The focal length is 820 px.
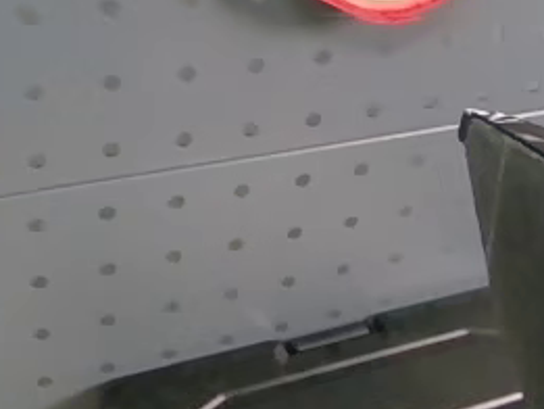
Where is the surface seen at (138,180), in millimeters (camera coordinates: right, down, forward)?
(-43, -8, 265)

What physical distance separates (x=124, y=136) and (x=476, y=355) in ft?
0.56

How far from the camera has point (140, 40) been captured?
0.24 meters

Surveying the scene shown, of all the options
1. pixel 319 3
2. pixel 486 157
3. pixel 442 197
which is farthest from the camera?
pixel 442 197

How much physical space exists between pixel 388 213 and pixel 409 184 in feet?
0.04

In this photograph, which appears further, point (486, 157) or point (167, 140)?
point (167, 140)

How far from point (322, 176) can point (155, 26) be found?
0.296 feet

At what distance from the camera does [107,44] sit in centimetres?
23.4

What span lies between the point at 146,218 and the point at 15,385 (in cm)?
7.8

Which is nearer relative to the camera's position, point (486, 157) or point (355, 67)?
point (486, 157)

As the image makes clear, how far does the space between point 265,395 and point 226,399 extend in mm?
15

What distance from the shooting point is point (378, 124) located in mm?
297

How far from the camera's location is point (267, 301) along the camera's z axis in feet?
1.05

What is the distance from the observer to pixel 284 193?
0.29 m

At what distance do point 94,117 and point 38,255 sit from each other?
5.2cm

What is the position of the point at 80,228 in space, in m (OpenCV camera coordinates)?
(-0.062, 0.008, 0.266)

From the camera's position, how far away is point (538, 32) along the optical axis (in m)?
0.31

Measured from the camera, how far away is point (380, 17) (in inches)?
10.05

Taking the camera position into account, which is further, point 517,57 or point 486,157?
point 517,57

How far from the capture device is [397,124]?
301 millimetres

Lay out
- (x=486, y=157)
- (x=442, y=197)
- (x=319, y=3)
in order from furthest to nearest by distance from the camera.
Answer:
1. (x=442, y=197)
2. (x=319, y=3)
3. (x=486, y=157)

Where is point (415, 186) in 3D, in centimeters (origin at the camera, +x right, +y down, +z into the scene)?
(5.4, -0.8, 32.1)

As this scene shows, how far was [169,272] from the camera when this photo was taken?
29.2 cm
